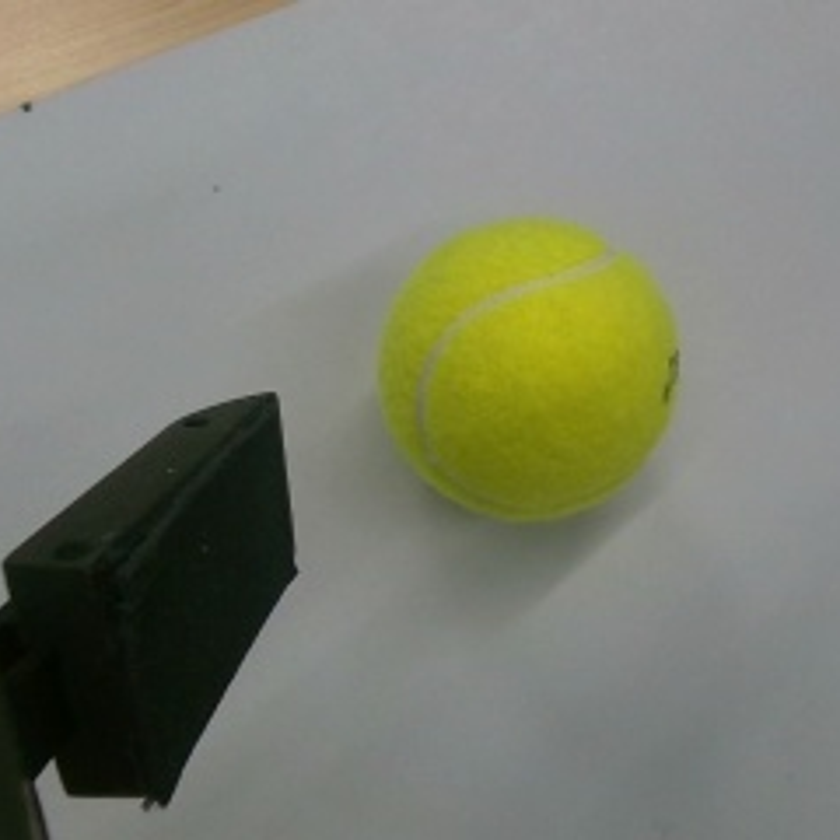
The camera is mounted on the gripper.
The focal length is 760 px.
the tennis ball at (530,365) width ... 2.4 inches
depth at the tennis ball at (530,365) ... 5.5 inches
